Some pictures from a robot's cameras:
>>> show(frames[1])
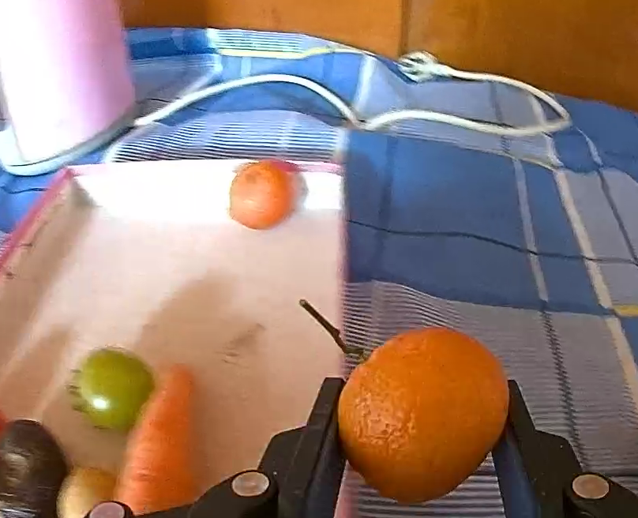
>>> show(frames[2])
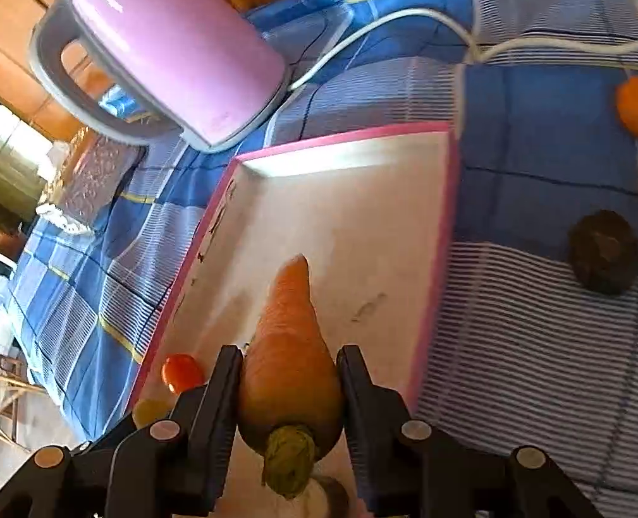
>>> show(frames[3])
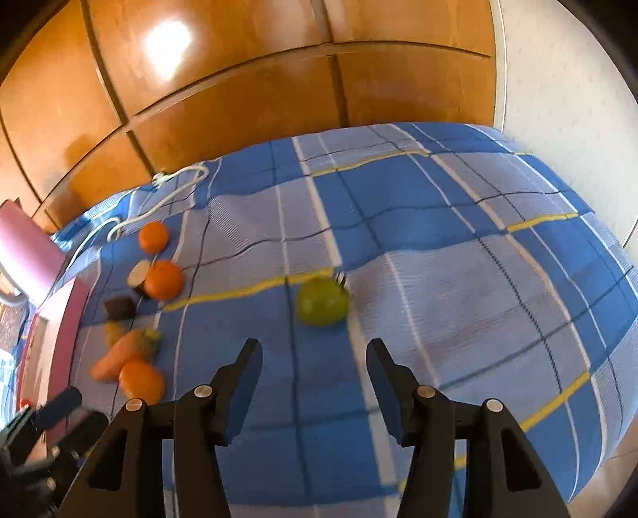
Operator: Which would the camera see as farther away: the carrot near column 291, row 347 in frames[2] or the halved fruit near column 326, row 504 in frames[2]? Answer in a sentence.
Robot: The halved fruit, it's more distant.
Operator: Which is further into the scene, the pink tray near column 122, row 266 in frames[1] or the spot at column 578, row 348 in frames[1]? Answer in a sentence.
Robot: That would be the pink tray near column 122, row 266 in frames[1].
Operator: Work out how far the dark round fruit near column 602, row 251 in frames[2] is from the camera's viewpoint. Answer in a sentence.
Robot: The depth is 14.7 cm.
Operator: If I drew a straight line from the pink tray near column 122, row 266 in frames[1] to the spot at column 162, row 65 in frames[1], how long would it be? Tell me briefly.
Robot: Roughly 31.7 cm.
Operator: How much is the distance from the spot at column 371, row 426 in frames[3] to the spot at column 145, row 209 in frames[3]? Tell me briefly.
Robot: Looks like 42.1 cm.
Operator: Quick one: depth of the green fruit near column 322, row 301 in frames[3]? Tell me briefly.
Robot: Maybe 14.2 cm.
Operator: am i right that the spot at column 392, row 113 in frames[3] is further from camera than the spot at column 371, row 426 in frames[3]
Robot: Yes
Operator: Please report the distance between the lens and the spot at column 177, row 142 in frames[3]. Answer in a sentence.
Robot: Its depth is about 34.7 cm.
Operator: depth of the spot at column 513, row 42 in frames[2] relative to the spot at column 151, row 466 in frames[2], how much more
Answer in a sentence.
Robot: It's 14.7 cm deeper.
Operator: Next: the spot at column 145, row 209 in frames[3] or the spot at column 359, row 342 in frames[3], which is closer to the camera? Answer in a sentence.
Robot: The closer one is the spot at column 359, row 342 in frames[3].
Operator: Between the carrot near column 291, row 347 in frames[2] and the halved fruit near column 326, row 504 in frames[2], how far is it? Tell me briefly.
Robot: Roughly 9.6 cm in a straight line.
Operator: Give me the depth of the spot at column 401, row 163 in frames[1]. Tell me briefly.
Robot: Looks like 32.6 cm.
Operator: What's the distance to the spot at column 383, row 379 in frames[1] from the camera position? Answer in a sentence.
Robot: It's 9.7 cm away.
